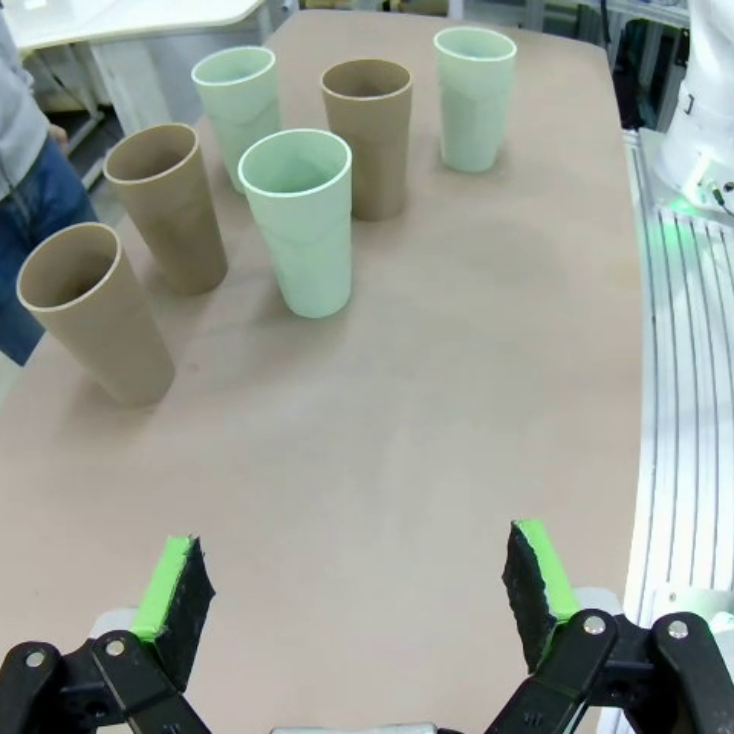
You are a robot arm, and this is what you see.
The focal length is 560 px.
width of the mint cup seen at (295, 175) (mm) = 75
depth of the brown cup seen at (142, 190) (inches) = 17
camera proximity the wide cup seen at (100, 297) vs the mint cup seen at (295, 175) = wide cup
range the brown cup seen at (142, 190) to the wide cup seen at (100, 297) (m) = 0.12
